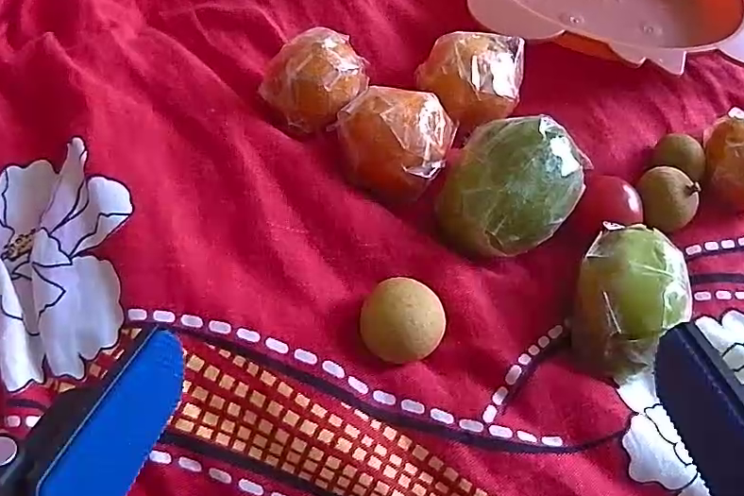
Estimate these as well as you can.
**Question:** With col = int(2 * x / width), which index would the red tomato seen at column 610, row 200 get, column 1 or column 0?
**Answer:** column 1

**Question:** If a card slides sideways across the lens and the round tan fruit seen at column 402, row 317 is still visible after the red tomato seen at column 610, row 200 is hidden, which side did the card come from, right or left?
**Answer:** right

